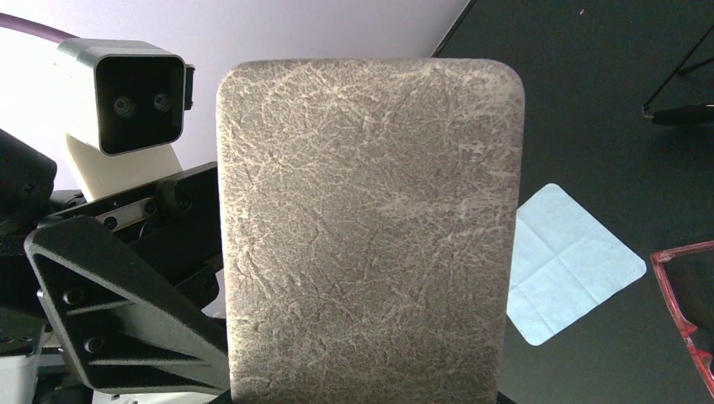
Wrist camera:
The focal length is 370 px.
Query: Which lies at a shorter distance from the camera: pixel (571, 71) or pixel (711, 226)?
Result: pixel (711, 226)
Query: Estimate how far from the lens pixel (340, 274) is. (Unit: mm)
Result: 78 millimetres
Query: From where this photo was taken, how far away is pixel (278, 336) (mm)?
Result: 82 millimetres
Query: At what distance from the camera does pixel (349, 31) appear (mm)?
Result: 617 millimetres
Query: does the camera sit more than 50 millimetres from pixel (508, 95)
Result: yes
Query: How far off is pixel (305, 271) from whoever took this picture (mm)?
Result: 78 millimetres
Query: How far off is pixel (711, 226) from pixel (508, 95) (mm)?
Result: 387 millimetres
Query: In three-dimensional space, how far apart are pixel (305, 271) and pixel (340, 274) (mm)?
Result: 8 millimetres
